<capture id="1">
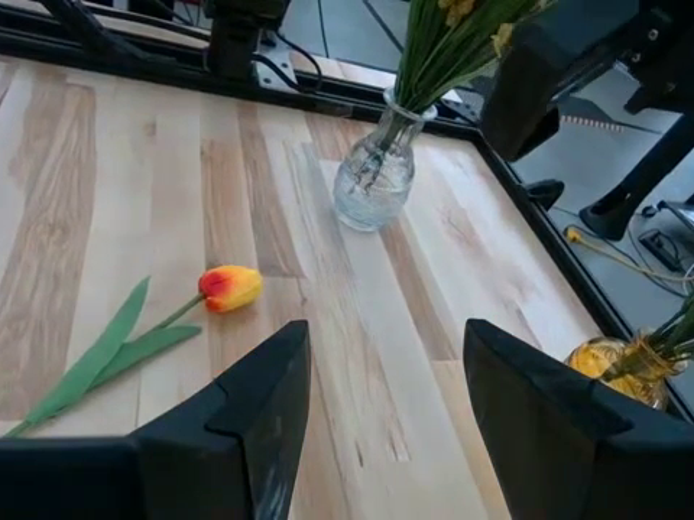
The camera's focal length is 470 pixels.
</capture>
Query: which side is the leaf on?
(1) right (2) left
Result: (2)
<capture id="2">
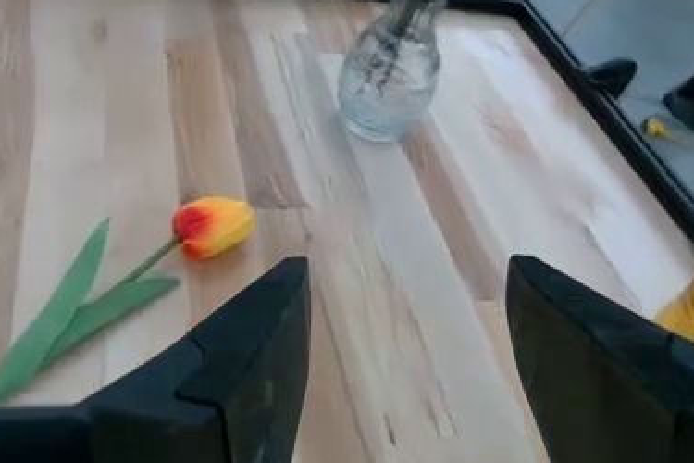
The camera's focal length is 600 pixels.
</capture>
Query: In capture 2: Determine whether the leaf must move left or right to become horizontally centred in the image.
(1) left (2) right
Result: (2)
